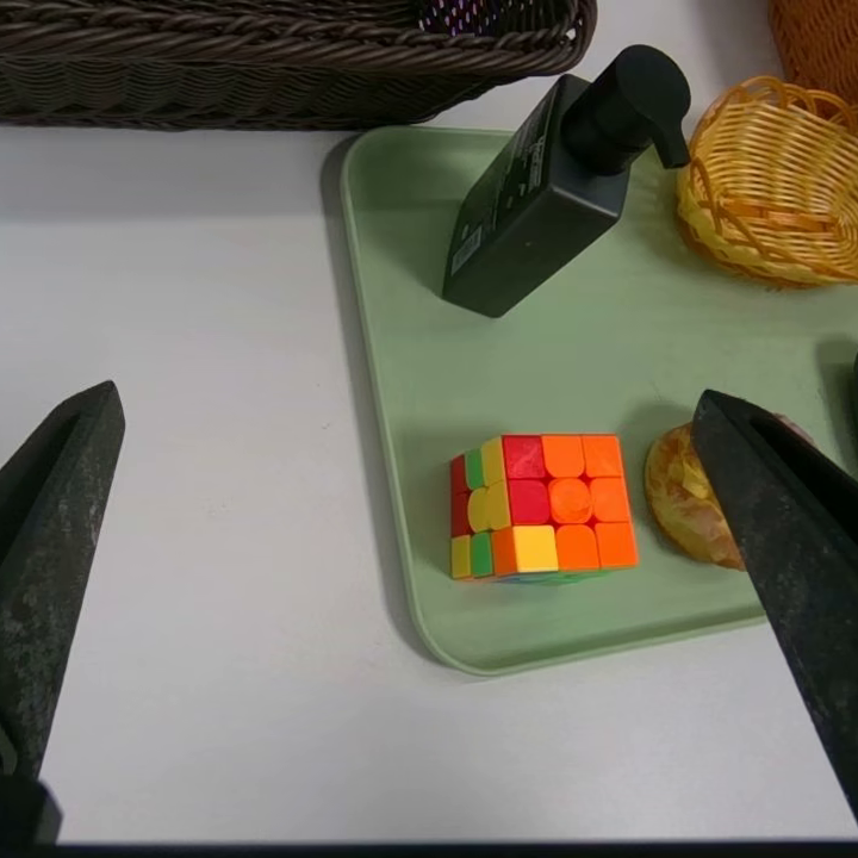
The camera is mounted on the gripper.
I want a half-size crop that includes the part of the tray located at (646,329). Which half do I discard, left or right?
Left

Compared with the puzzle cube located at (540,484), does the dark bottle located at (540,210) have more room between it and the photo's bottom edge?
Yes

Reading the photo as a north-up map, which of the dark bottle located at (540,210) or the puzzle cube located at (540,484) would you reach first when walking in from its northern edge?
The dark bottle

